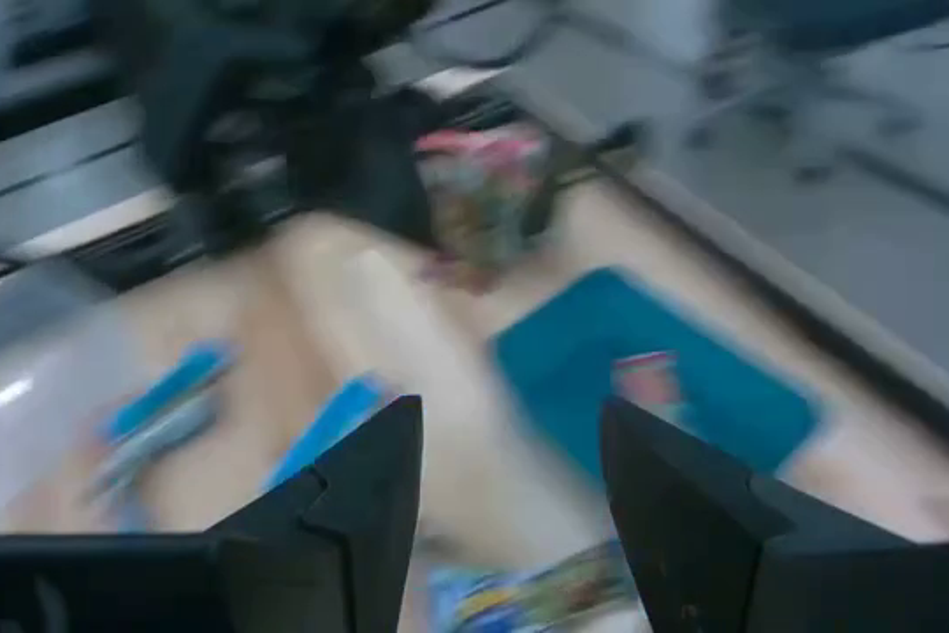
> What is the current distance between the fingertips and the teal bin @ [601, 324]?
0.365 m
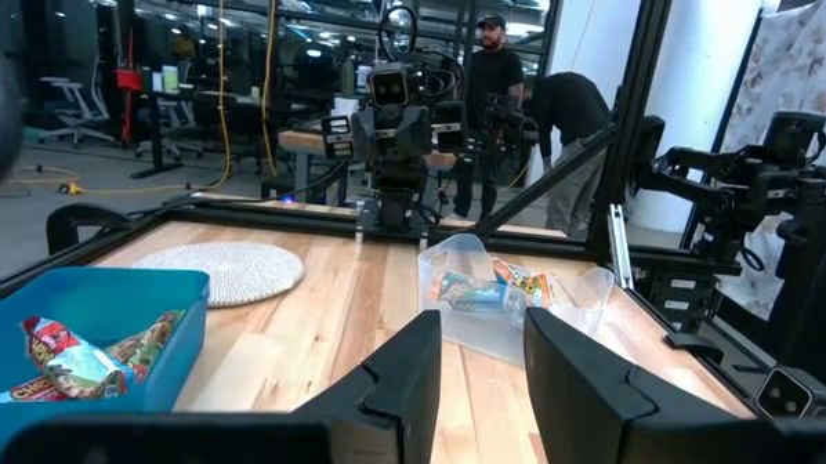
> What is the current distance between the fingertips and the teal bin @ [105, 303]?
0.422 m
